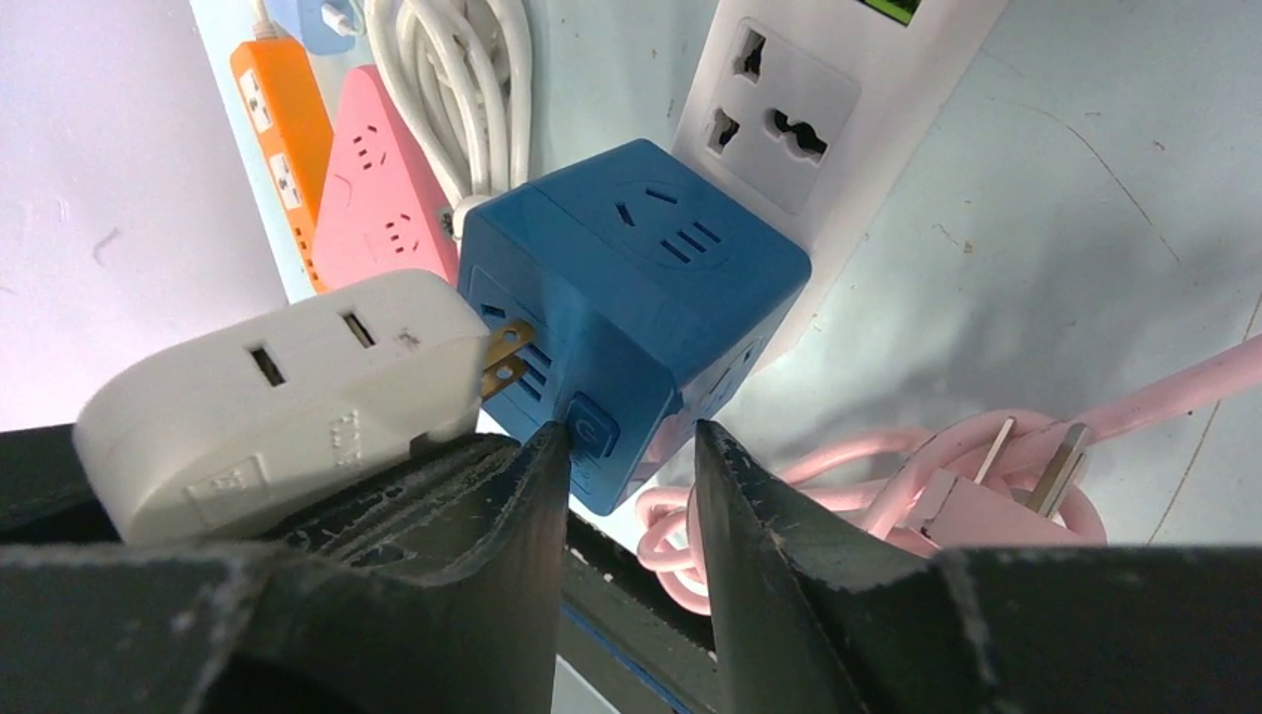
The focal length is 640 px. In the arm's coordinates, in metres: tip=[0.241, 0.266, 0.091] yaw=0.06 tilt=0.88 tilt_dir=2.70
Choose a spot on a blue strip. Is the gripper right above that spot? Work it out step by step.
Blue strip: pixel (619, 653)
Where the gripper would land: (633, 433)
Error right in the image ≈ -0.099 m
Error up in the image ≈ -0.253 m
Image right, in the arm's axes = (cos(yaw), sin(yaw)) = (cos(0.06), sin(0.06)) = (0.998, 0.060)
Image up, in the arm's axes = (-sin(yaw), cos(yaw)) = (-0.060, 0.998)
Move = error right × image right + error up × image up = -0.099 × (0.998, 0.060) + (-0.253) × (-0.060, 0.998) = (-0.084, -0.258) m
Target = tip + move = (0.241, 0.266) + (-0.084, -0.258) = (0.157, 0.008) m
Length of the move = √((-0.084)² + (-0.258)²) = 0.271 m
Lined up (within 0.02 m)? 0.271 ≥ 0.02, so no
